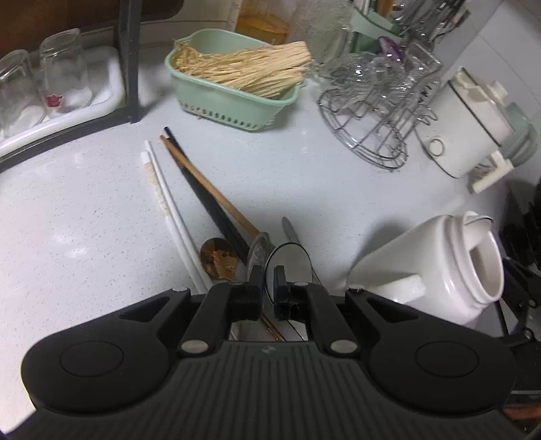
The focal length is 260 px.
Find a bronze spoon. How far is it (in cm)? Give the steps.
Location: (216, 257)
Endpoints: (200, 259), (237, 259)
Size in the image = 237 − 200 = 37 px
Actual size ≈ 2.8 cm
Distance = focal length × actual size ÷ size in the image = 260 × 2.8 ÷ 37 = 19.7 cm
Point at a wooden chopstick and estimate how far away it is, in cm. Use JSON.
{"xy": [213, 193], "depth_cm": 21.3}
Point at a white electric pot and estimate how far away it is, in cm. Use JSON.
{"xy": [467, 135], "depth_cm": 34.0}
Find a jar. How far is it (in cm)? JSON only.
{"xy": [440, 267], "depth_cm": 12.8}
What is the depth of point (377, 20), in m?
0.327
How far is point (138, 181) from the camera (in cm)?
20.0
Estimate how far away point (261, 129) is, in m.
0.281
